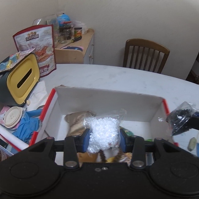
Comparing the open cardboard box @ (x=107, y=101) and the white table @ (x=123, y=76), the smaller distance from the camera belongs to the open cardboard box.
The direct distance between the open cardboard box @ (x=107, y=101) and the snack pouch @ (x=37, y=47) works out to 35.3 cm.
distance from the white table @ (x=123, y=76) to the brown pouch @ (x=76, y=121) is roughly 30.6 cm
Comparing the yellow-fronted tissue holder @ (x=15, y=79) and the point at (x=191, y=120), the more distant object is the yellow-fronted tissue holder @ (x=15, y=79).
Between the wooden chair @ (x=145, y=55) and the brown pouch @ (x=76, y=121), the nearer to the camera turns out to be the brown pouch.
